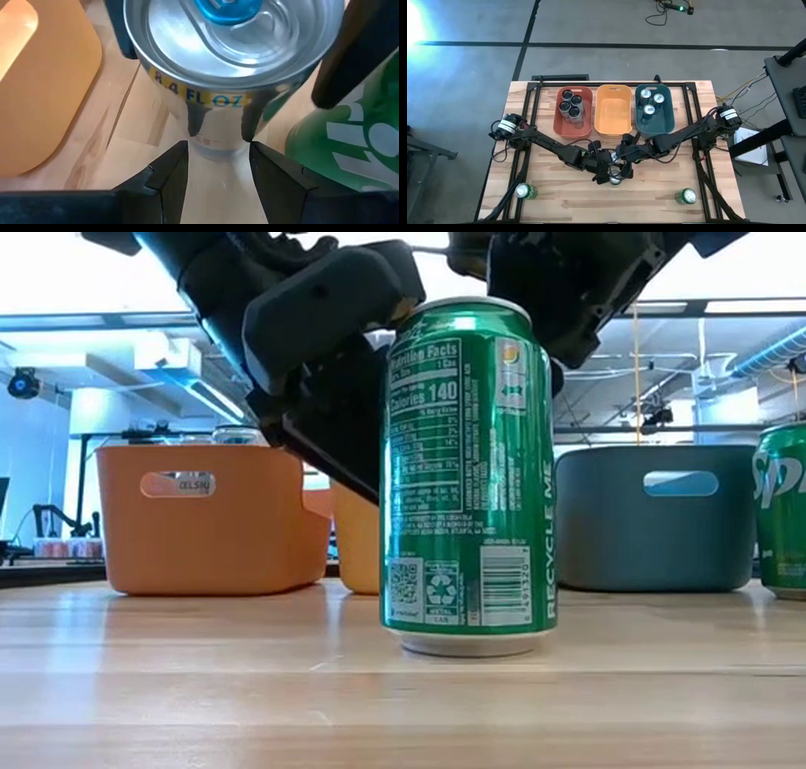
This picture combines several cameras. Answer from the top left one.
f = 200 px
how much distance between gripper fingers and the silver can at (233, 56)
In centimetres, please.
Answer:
approx 6.3 cm
